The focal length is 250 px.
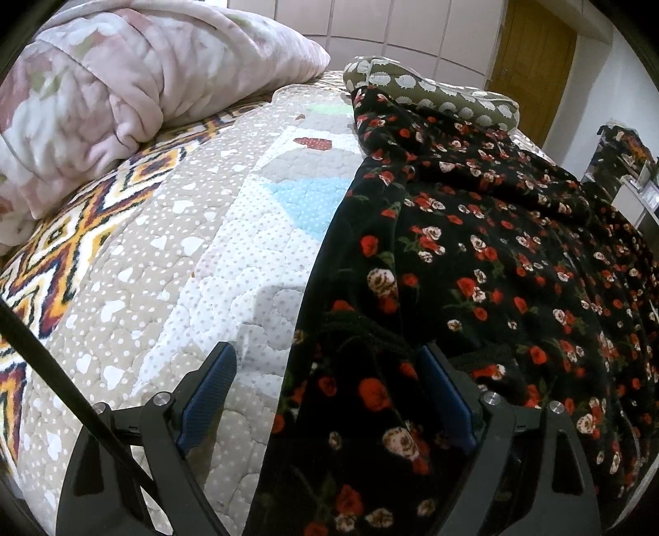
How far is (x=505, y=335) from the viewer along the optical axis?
0.118 metres

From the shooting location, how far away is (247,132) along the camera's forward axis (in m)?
0.267

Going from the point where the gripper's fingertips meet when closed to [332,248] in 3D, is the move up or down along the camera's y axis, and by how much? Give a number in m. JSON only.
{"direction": "up", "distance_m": 0.050}

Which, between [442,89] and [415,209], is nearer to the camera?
[415,209]

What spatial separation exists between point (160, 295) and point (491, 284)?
20.2 cm

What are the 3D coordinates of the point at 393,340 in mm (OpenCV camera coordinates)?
(27, 26, 98)

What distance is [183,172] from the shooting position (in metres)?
0.199

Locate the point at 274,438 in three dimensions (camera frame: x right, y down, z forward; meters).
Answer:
(-0.019, 0.058, 0.075)

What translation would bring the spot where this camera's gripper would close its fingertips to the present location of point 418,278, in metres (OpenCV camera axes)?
(0.052, -0.034, 0.007)

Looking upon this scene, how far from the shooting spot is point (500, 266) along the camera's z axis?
151mm

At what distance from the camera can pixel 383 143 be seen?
22.3 cm

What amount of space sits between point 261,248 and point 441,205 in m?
0.147

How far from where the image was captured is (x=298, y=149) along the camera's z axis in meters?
0.240

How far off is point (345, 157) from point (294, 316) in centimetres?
18.5

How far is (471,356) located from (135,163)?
1.271 ft

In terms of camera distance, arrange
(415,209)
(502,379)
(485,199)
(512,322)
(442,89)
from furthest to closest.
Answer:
(442,89)
(485,199)
(415,209)
(512,322)
(502,379)

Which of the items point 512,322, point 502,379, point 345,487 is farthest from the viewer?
point 512,322

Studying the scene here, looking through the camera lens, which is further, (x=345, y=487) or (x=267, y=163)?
(x=267, y=163)

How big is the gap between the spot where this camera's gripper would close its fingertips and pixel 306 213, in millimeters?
89

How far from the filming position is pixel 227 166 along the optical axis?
20.6 centimetres

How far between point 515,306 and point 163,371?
204 mm

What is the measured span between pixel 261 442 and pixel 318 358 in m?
0.043

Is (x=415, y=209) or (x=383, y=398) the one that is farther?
(x=415, y=209)

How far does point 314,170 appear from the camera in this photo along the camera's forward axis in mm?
211

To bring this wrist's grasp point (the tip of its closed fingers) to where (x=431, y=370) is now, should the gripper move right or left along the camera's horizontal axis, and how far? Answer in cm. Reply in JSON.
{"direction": "right", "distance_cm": 4.0}

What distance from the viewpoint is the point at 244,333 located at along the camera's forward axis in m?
0.113

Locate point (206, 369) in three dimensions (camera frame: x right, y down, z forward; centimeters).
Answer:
(-4.4, 3.4, 8.1)
